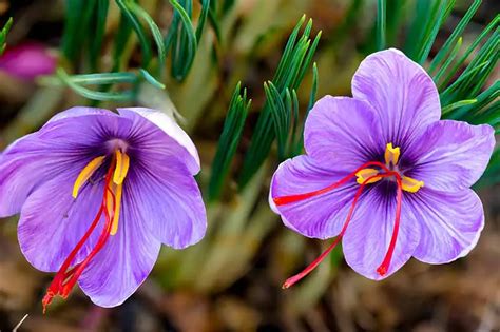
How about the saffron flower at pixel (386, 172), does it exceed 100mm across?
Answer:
No.
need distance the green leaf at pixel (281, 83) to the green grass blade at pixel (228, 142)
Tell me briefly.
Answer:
The distance is about 24mm.
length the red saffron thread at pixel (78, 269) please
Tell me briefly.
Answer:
Looks like 40mm.
